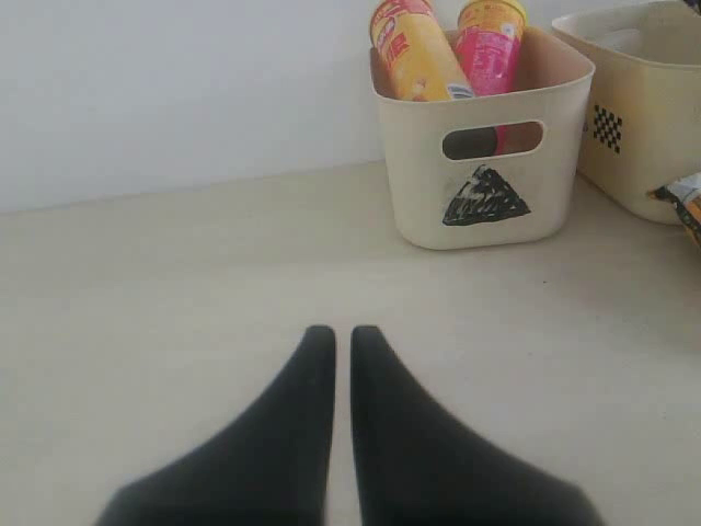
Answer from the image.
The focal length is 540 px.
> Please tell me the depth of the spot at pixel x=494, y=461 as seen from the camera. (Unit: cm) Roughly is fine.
7
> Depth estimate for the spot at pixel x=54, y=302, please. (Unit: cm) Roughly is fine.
50
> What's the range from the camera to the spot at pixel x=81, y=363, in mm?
423
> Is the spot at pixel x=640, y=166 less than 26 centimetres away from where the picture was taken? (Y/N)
N.
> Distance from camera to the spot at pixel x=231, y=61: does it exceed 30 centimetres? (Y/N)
Y.
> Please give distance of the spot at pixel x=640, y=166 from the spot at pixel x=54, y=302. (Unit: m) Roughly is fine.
0.54
